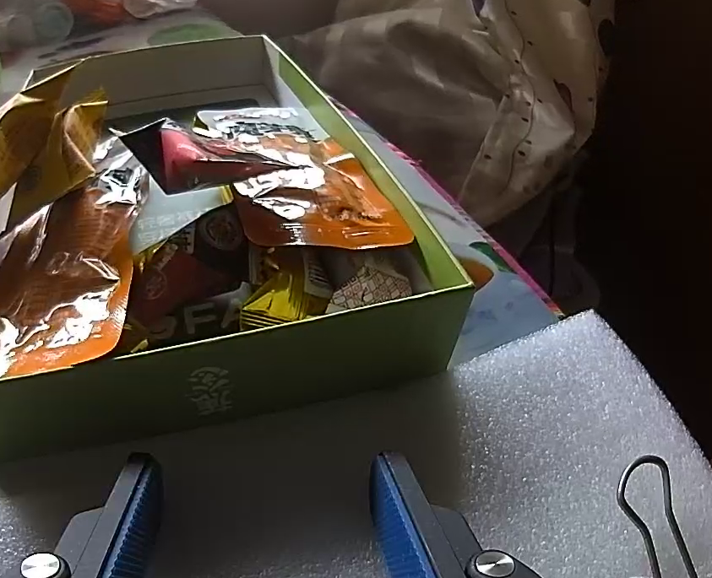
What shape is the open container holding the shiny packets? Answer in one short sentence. It is rectangular.
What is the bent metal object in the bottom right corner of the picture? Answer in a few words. A looped metal wire
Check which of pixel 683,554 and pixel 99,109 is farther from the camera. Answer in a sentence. Out of pixel 683,554 and pixel 99,109, the one further from the camera is pixel 99,109.
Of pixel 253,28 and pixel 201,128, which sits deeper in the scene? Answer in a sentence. Measured from the camera, the farther of pixel 253,28 and pixel 201,128 is pixel 253,28.
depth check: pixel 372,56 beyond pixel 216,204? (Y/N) Y
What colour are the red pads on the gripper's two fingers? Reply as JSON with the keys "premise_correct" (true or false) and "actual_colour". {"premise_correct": false, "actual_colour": "blue"}
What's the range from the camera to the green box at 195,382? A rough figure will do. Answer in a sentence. The green box at 195,382 has a depth from the camera of 121 mm.
